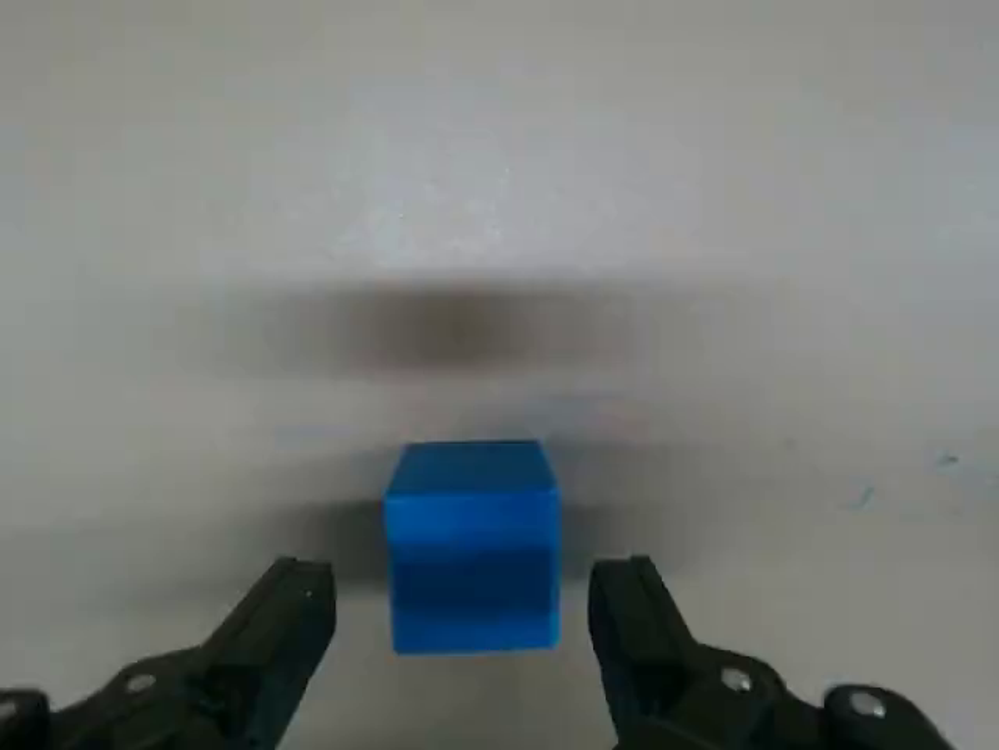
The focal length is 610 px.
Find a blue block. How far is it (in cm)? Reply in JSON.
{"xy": [473, 541], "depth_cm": 16.5}
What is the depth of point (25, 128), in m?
0.183
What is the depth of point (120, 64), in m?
0.181
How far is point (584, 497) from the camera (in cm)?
21.5
